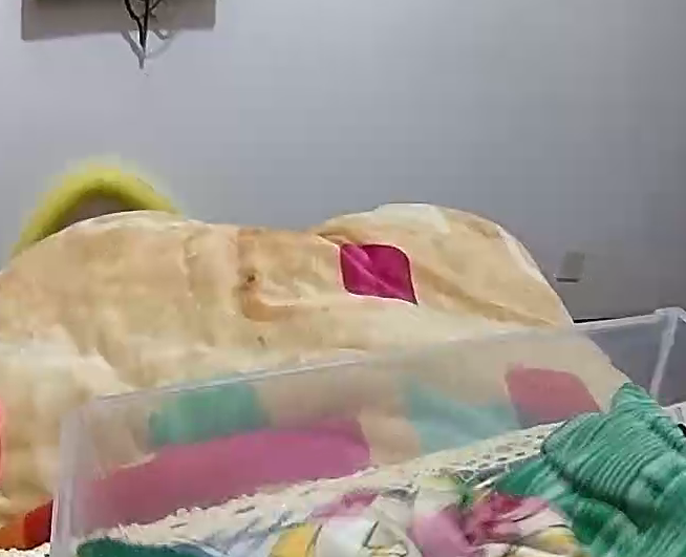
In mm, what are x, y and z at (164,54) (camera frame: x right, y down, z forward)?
(-380, -500, 1307)

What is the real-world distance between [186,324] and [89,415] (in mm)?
422

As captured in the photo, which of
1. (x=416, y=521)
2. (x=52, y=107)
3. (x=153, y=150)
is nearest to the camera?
(x=416, y=521)

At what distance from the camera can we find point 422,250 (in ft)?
2.505

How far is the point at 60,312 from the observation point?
615 millimetres

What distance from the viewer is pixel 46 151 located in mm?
1301

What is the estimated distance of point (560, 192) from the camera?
5.660 ft

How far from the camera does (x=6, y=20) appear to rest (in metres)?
1.167

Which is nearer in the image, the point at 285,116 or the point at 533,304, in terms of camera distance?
the point at 533,304

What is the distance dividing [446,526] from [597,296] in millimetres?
1931

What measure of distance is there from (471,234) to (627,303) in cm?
136.3

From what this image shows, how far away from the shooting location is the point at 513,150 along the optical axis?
163.1 centimetres

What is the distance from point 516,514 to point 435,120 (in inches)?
58.64

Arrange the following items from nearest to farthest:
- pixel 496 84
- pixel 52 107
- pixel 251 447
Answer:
pixel 251 447 → pixel 52 107 → pixel 496 84

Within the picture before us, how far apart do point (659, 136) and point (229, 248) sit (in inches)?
60.30

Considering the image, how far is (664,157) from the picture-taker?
1.776 metres

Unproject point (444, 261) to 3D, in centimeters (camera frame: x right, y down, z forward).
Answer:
(11.8, -2.2, 75.8)

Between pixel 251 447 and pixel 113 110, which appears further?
pixel 113 110

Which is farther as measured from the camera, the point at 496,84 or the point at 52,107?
the point at 496,84

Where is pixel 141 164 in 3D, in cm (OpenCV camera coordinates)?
(-44.3, -26.9, 138.1)

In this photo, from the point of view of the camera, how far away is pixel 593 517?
0.140 metres

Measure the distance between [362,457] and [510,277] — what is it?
576mm

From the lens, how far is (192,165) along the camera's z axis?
4.658 ft
